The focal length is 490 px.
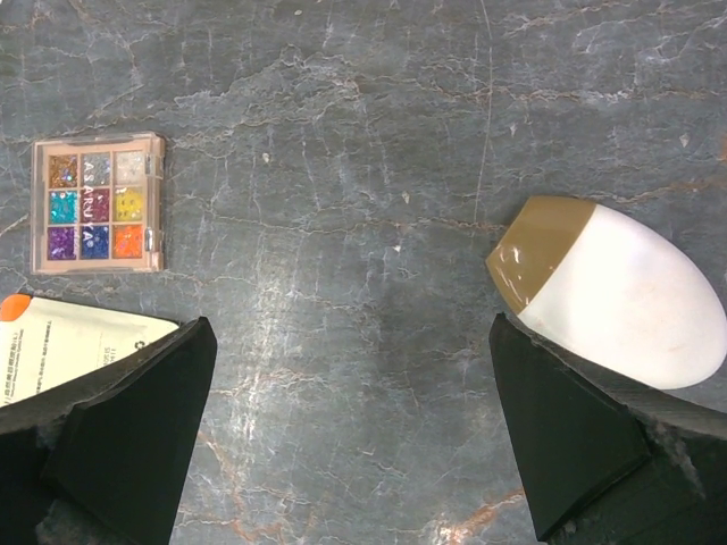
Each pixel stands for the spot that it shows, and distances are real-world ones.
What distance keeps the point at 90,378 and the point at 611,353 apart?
7.26 inches

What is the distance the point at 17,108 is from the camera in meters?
0.268

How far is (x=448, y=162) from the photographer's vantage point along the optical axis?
0.754ft

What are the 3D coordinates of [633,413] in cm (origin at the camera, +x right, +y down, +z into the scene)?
(4.2, 2.2, 7.7)

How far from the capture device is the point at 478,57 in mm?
229

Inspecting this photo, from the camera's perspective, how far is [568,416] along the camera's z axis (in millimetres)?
96

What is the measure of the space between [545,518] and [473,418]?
11.7 cm

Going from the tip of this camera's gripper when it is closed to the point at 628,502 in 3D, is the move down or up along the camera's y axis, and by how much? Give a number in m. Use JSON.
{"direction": "down", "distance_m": 0.018}

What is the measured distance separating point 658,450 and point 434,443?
0.551ft

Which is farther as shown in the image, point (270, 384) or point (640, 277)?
point (270, 384)

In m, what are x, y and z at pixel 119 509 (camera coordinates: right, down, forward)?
(-0.045, 0.044, 0.089)

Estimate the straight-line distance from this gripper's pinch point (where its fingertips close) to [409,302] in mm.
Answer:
85

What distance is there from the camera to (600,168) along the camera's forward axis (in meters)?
0.219

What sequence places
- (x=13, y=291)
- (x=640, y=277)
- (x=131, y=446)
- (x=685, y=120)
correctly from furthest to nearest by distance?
(x=13, y=291)
(x=685, y=120)
(x=640, y=277)
(x=131, y=446)

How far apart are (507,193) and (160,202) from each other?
6.80 inches

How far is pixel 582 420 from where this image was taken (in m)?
0.091

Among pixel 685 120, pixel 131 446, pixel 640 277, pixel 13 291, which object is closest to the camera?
pixel 131 446

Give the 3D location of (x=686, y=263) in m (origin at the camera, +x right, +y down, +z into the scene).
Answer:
(0.128, -0.003, 0.195)

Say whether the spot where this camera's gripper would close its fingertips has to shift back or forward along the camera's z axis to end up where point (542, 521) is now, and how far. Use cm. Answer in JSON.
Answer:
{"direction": "back", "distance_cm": 3.9}

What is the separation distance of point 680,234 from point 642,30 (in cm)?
9.2

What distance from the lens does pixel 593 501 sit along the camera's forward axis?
87 millimetres

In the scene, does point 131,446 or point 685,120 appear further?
point 685,120

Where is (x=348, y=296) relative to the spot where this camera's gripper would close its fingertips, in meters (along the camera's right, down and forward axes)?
(-0.004, -0.006, 0.086)

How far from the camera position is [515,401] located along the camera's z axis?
0.128 metres

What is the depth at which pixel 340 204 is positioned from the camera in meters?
0.237

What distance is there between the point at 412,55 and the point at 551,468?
0.641 ft
